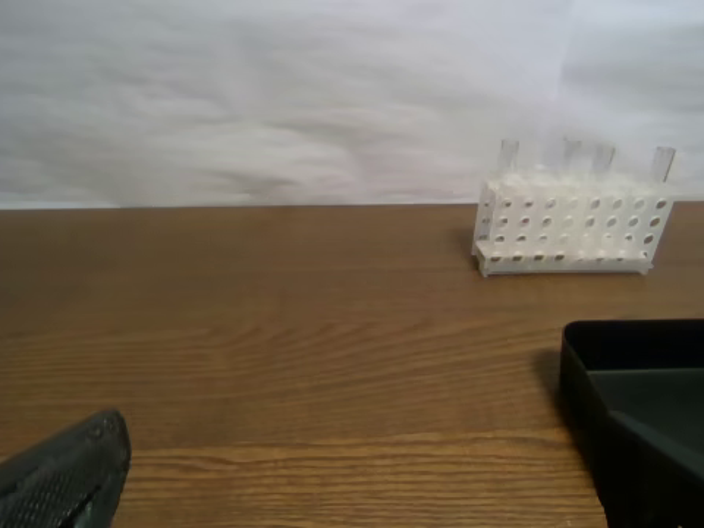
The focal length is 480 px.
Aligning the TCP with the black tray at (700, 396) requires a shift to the right.
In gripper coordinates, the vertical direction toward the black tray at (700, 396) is down.
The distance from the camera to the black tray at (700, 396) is 34.4 cm.
